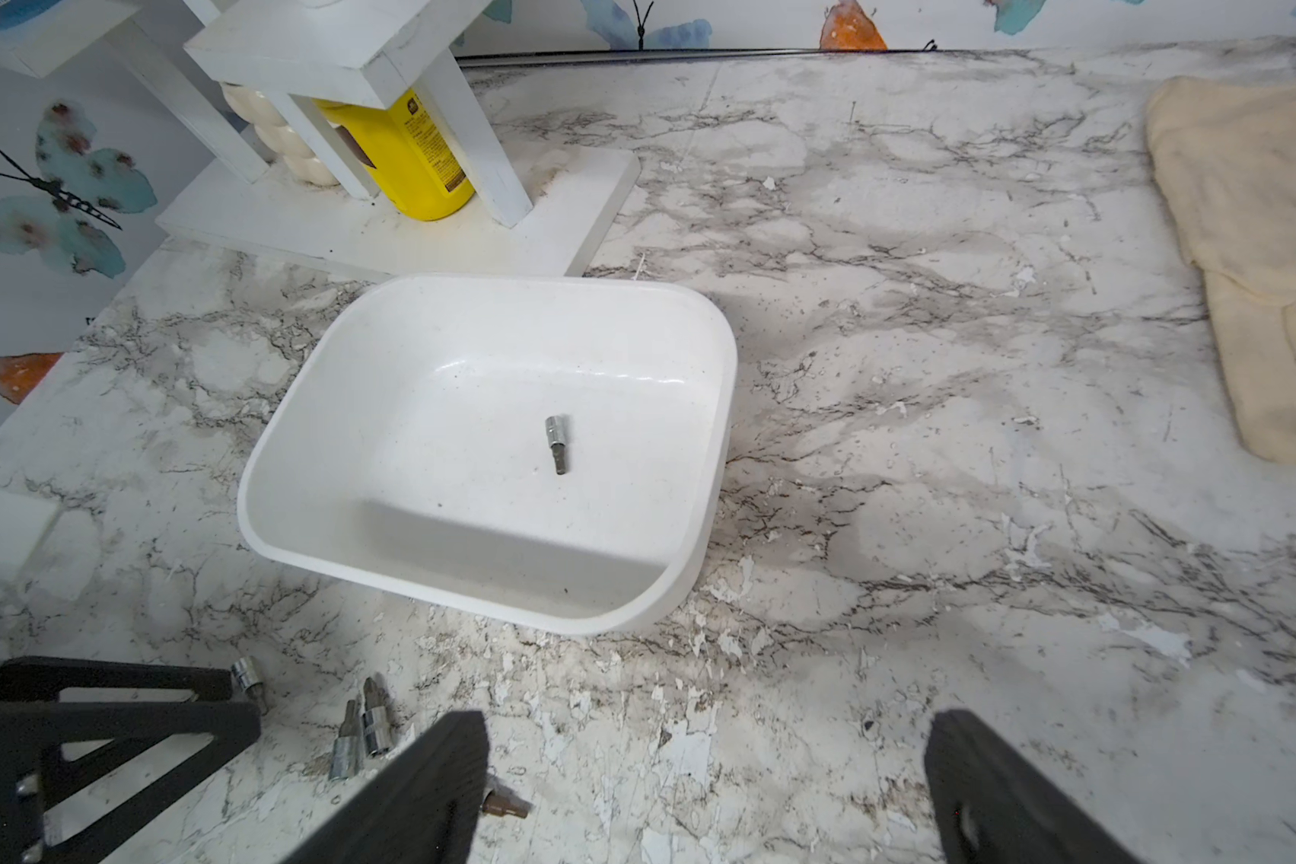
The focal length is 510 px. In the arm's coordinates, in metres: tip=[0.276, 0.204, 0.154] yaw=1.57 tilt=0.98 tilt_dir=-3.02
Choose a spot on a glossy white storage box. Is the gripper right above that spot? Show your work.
Glossy white storage box: pixel (402, 489)
Spot straight below the gripper: (759, 753)
Error right in the picture ≈ -0.210 m
Error up in the picture ≈ 0.132 m
Picture right, in the arm's axes = (cos(yaw), sin(yaw)) = (cos(1.57), sin(1.57)) = (0.001, 1.000)
Picture up, in the arm's axes = (-sin(yaw), cos(yaw)) = (-1.000, 0.001)
Move = error right × picture right + error up × picture up = -0.210 × (0.001, 1.000) + 0.132 × (-1.000, 0.001) = (-0.132, -0.210) m
Goal = tip + move = (0.276, 0.204) + (-0.132, -0.210) = (0.144, -0.006) m
Distance to move = √((-0.132)² + (-0.210)²) = 0.248 m
Lined up (within 0.02 m)? 0.248 ≥ 0.02, so no
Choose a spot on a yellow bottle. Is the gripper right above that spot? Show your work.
Yellow bottle: pixel (393, 138)
Spot straight below the gripper: (759, 753)
Error right in the picture ≈ -0.212 m
Error up in the picture ≈ 0.327 m
Picture right, in the arm's axes = (cos(yaw), sin(yaw)) = (cos(1.57), sin(1.57)) = (0.001, 1.000)
Picture up, in the arm's axes = (-sin(yaw), cos(yaw)) = (-1.000, 0.001)
Move = error right × picture right + error up × picture up = -0.212 × (0.001, 1.000) + 0.327 × (-1.000, 0.001) = (-0.327, -0.212) m
Goal = tip + move = (0.276, 0.204) + (-0.327, -0.212) = (-0.051, -0.008) m
Distance to move = √((-0.327)² + (-0.212)²) = 0.390 m
Lined up (within 0.02 m)? 0.390 ≥ 0.02, so no
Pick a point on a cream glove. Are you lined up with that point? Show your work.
Cream glove: pixel (1285, 166)
Spot straight below the gripper: (759, 753)
Error right in the picture ≈ 0.304 m
Error up in the picture ≈ 0.264 m
Picture right, in the arm's axes = (cos(yaw), sin(yaw)) = (cos(1.57), sin(1.57)) = (0.001, 1.000)
Picture up, in the arm's axes = (-sin(yaw), cos(yaw)) = (-1.000, 0.001)
Move = error right × picture right + error up × picture up = 0.304 × (0.001, 1.000) + 0.264 × (-1.000, 0.001) = (-0.264, 0.304) m
Goal = tip + move = (0.276, 0.204) + (-0.264, 0.304) = (0.012, 0.508) m
Distance to move = √((-0.264)² + 0.304²) = 0.403 m
Lined up (within 0.02 m)? 0.403 ≥ 0.02, so no
